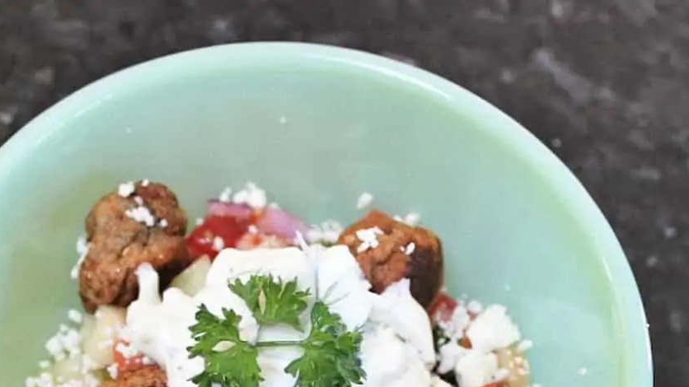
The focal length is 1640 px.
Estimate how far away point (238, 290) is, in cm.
37.7
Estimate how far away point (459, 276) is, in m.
0.440
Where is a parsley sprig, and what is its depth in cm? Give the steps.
Location: (274, 310)
Edges: (189, 331), (358, 349)
Size in pixels = √((358 − 189)² + (349 − 331)²) = 170 px
True size ≈ 3.8 cm
Distance from the camera = focal length × true size ÷ size in pixels = 1640 × 3.8 ÷ 170 = 36.7 cm
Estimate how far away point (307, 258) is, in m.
0.389
